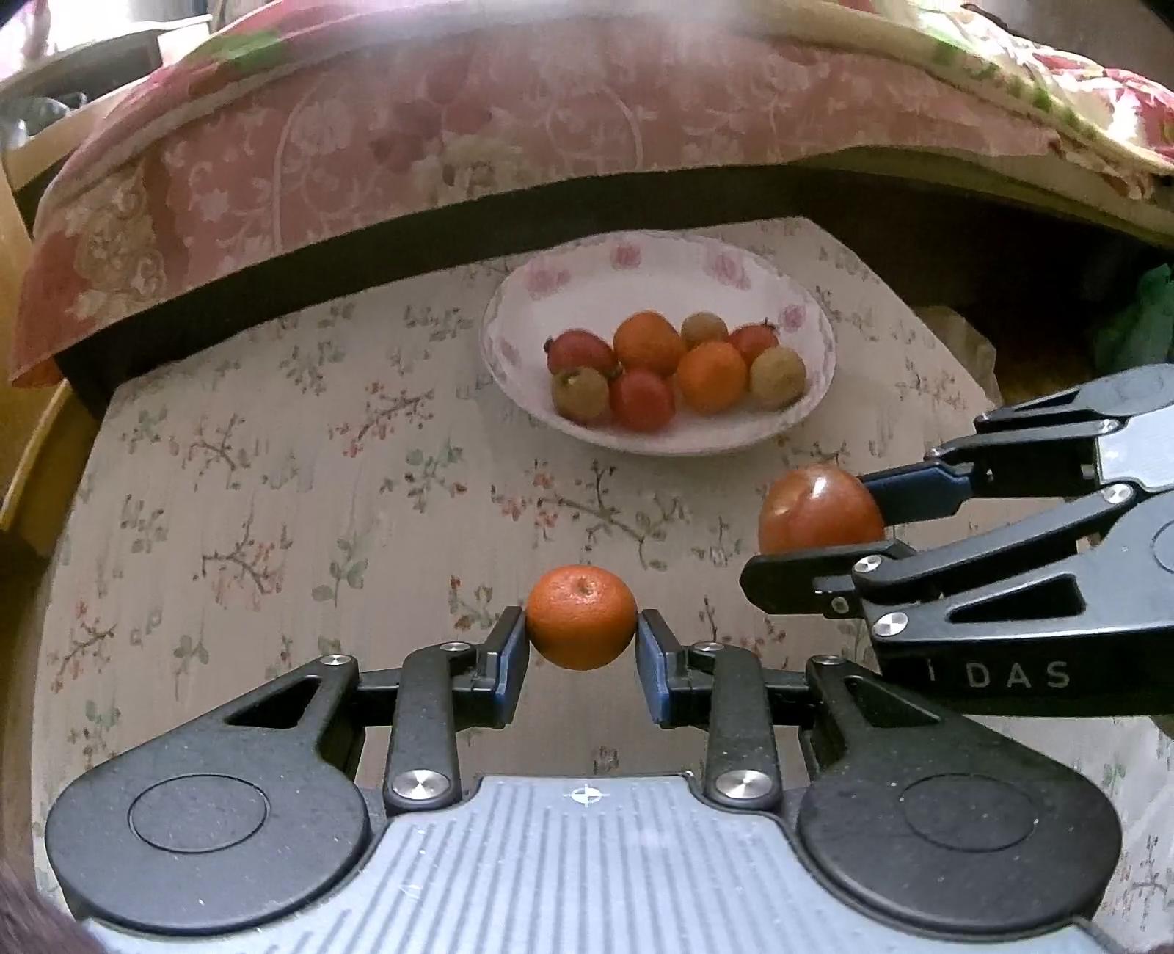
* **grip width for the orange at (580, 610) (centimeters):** 3.0
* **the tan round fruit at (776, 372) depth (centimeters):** 24.1
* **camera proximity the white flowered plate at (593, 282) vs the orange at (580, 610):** orange
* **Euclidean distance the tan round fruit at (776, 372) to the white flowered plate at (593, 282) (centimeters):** 13.7
